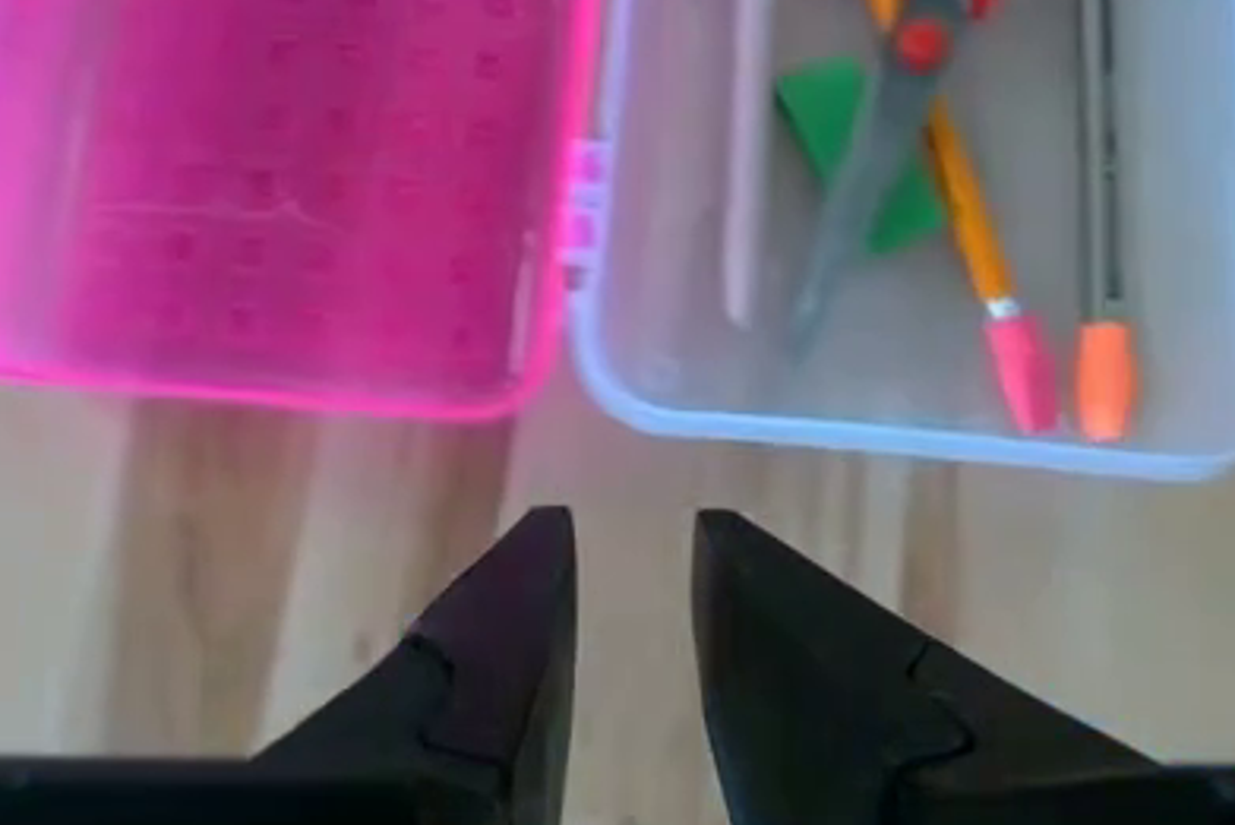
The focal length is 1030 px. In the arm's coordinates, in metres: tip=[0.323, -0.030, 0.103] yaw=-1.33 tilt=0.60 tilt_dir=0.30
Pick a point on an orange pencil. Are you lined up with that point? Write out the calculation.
Orange pencil: at (1024, 368)
Going straight down, the gripper lands at: (628, 604)
Error right in the picture ≈ 0.086 m
Error up in the picture ≈ 0.050 m
Picture right, in the arm's axes = (cos(yaw), sin(yaw)) = (cos(-1.33), sin(-1.33)) = (0.238, -0.971)
Picture up, in the arm's axes = (-sin(yaw), cos(yaw)) = (0.971, 0.238)
Move = error right × picture right + error up × picture up = 0.086 × (0.238, -0.971) + 0.050 × (0.971, 0.238) = (0.069, -0.072) m
Target = tip + move = (0.323, -0.030) + (0.069, -0.072) = (0.392, -0.102) m
Length of the move = √(0.069² + (-0.072)²) = 0.100 m
Lined up (within 0.02 m)? 0.100 ≥ 0.02, so no
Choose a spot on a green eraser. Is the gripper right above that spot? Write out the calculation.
Green eraser: at (819, 90)
Going straight down, the gripper lands at: (628, 604)
Error right in the picture ≈ 0.046 m
Error up in the picture ≈ 0.117 m
Picture right, in the arm's axes = (cos(yaw), sin(yaw)) = (cos(-1.33), sin(-1.33)) = (0.238, -0.971)
Picture up, in the arm's axes = (-sin(yaw), cos(yaw)) = (0.971, 0.238)
Move = error right × picture right + error up × picture up = 0.046 × (0.238, -0.971) + 0.117 × (0.971, 0.238) = (0.125, -0.017) m
Target = tip + move = (0.323, -0.030) + (0.125, -0.017) = (0.448, -0.047) m
Length of the move = √(0.125² + (-0.017)²) = 0.126 m
Lined up (within 0.02 m)? 0.126 ≥ 0.02, so no
